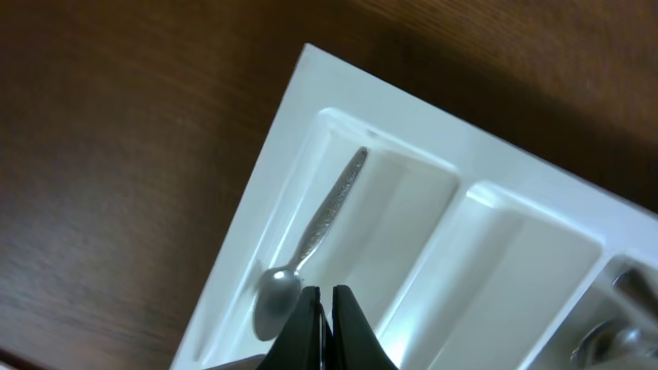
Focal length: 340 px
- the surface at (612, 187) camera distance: 21 cm
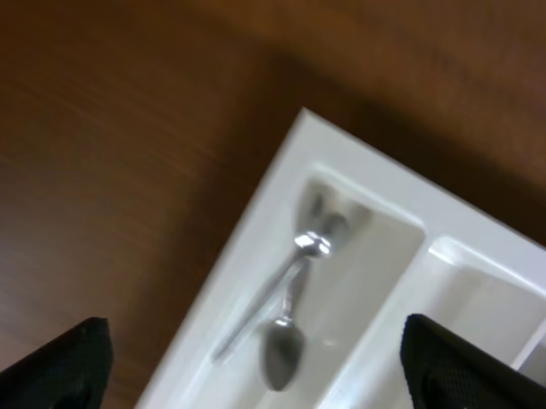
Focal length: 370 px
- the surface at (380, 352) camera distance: 27 cm
